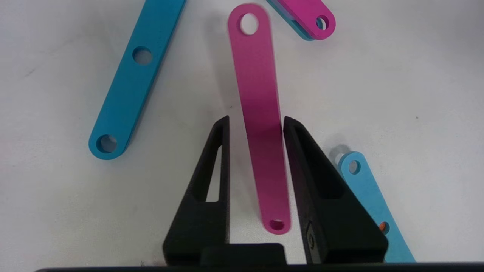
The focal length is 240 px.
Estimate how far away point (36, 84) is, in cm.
12.5
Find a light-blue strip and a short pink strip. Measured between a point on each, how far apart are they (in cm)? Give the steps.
Light-blue strip: at (129, 79), depth ≈ 12.8 cm
Short pink strip: at (261, 113), depth ≈ 11.6 cm
Difference across the image ≈ 7.1 cm
Depth difference = 12.8 - 11.6 = 1.2 cm
Total distance = √(difference across the image² + depth difference²) = √(7.1² + 1.2²) = 7.2 cm
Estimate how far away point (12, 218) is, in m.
0.123
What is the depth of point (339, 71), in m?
0.167
